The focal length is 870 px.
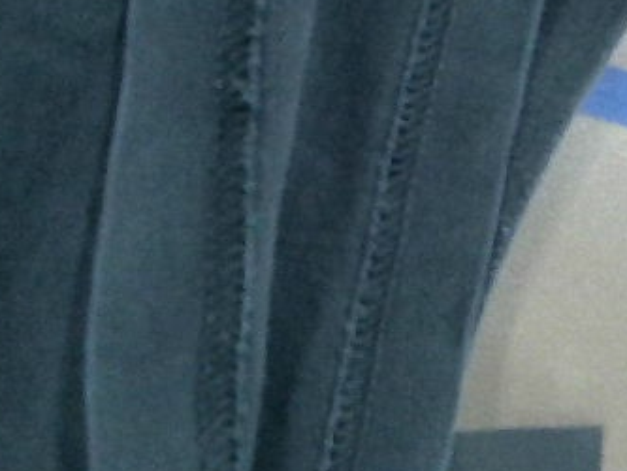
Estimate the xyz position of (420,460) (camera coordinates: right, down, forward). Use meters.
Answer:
(0.017, 0.036, 0.142)

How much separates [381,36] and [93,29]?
0.046 meters

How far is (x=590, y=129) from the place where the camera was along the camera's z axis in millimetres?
153

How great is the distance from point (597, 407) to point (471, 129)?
56 mm

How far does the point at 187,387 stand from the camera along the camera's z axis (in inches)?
5.55

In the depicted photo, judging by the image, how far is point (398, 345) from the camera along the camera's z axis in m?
0.142

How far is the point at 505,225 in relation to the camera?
14.5 centimetres

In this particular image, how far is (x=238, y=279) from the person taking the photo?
141mm

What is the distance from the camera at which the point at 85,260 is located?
14.1cm

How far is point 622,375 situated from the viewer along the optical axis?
15.5 cm

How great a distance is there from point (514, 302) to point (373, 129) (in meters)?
0.041

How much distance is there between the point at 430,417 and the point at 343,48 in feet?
0.203

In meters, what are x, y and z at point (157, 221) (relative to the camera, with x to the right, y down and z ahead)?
(-0.025, -0.002, 0.140)

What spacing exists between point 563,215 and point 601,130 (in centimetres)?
1.7

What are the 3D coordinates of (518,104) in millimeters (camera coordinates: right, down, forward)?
(34, -22, 143)

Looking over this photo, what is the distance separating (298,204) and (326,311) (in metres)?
0.018

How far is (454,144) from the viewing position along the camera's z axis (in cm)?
14.2

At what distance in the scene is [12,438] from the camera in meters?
0.141
